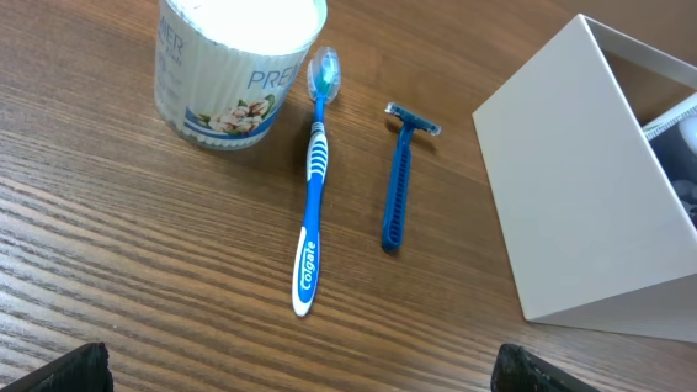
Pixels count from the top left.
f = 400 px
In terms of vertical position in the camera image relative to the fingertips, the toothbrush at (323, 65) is further up.
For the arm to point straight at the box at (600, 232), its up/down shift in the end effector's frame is 30 millimetres down.
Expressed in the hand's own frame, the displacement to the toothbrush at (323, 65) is 13 millimetres to the right, 49 millimetres up and 220 millimetres forward.
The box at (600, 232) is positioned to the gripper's right.
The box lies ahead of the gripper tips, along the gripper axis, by 126 millimetres.
